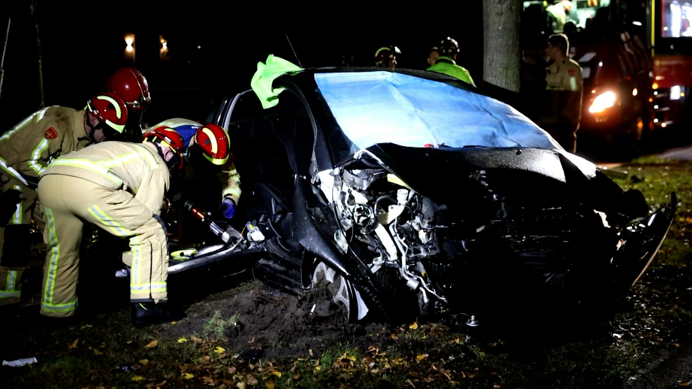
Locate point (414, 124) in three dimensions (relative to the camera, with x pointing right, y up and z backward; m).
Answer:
(0.48, 0.49, -4.64)

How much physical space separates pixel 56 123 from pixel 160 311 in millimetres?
1598

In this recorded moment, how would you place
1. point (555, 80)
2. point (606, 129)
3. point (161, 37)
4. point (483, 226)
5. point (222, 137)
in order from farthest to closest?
point (161, 37), point (606, 129), point (555, 80), point (222, 137), point (483, 226)

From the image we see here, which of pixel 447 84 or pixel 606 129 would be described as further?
pixel 606 129

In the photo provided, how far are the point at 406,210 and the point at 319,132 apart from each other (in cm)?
87

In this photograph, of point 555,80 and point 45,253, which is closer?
point 45,253

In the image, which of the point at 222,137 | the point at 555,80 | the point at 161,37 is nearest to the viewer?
the point at 222,137

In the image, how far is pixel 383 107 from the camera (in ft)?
15.7

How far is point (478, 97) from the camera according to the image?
5297mm

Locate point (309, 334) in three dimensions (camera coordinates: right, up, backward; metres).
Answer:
(-0.24, -0.91, -4.30)

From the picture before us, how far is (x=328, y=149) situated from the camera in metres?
4.30

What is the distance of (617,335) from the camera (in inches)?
174

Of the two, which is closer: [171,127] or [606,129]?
[171,127]

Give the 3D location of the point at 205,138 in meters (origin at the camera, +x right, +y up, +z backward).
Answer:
(-1.04, 0.42, -4.89)

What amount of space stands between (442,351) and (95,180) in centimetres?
249

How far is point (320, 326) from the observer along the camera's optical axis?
4.40 m

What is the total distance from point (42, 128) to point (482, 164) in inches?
124

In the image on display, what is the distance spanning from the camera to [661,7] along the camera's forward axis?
12172 mm

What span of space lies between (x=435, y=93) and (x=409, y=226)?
5.12ft

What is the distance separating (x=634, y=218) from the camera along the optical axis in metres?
4.21

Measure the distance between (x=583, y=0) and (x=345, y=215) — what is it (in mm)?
8904

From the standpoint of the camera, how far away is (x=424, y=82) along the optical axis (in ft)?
17.4

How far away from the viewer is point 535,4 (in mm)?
11055
